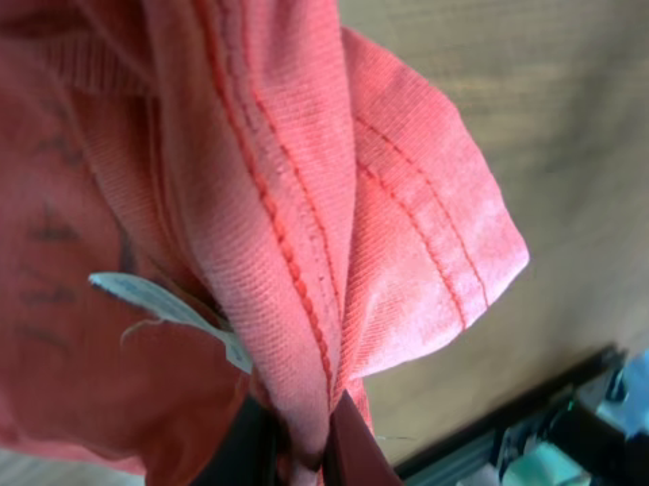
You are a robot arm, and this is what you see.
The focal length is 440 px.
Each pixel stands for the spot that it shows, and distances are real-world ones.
| Euclidean distance pixel x=641, y=438 to pixel x=387, y=420 | 25.6 centimeters |
| depth at pixel x=103, y=246 | 19.6 centimeters |
| Euclidean distance pixel x=2, y=261 to pixel x=103, y=246 | 4.4 centimeters |
| pixel x=387, y=420 camera distance | 40.7 centimeters |
| farther one between pixel x=406, y=373 and pixel x=431, y=22 | pixel x=406, y=373 |
| farther from camera (pixel x=2, y=261 vs pixel x=641, y=438) | pixel x=641, y=438 |
